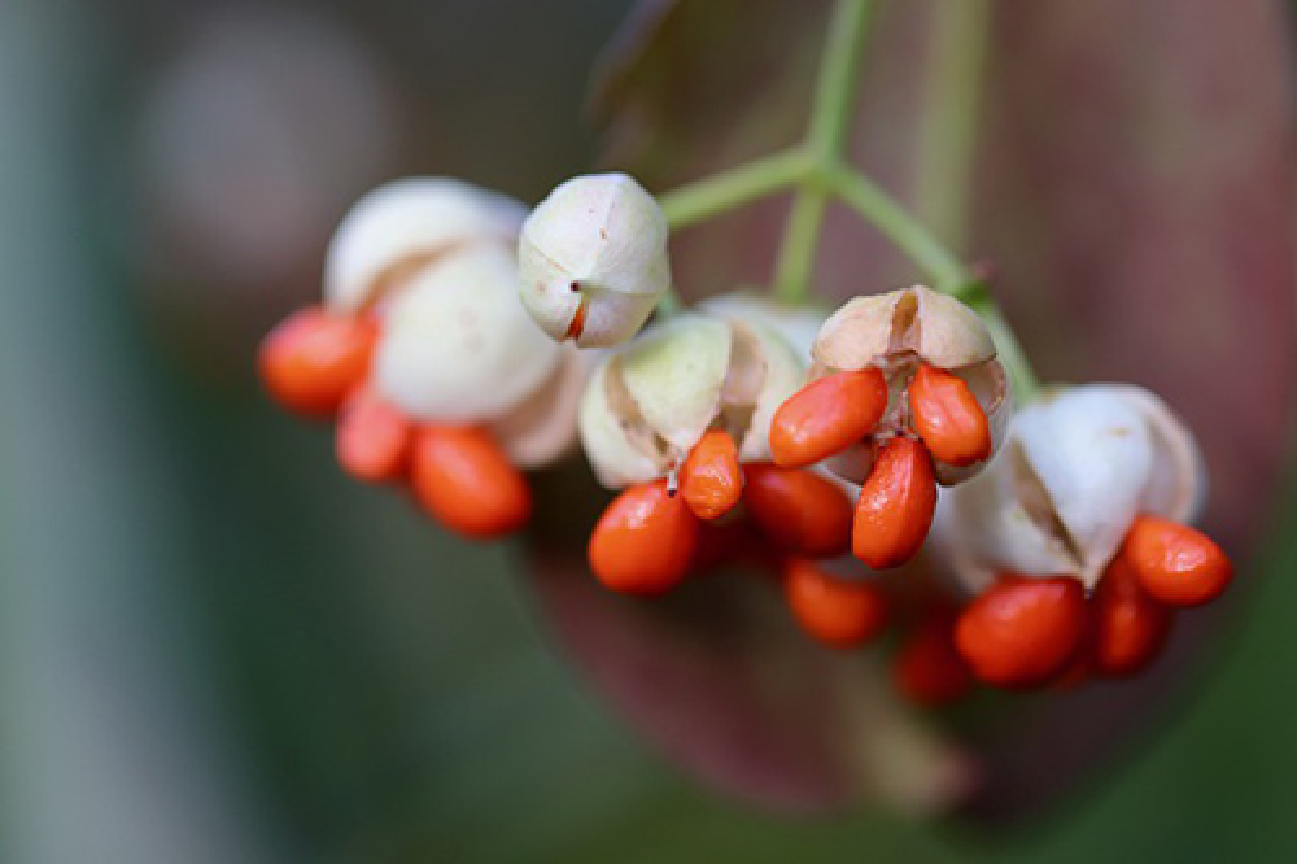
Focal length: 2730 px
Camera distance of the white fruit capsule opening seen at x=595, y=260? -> About 11.2 cm.
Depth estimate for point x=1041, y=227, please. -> It's about 13.6 cm away.
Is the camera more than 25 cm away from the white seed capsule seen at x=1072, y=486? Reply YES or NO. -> NO
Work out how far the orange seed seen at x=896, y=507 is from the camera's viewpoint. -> 10.9 cm or so.
